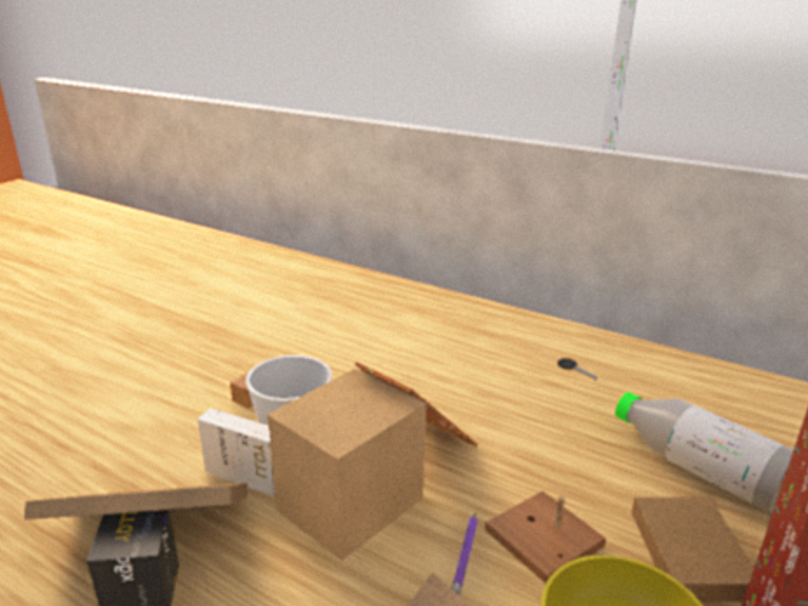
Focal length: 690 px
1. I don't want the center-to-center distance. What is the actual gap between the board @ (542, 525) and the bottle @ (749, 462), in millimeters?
124
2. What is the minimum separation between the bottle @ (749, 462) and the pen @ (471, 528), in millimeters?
194
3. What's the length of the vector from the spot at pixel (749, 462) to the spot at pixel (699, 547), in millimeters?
101
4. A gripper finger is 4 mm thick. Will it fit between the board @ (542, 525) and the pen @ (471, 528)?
Yes
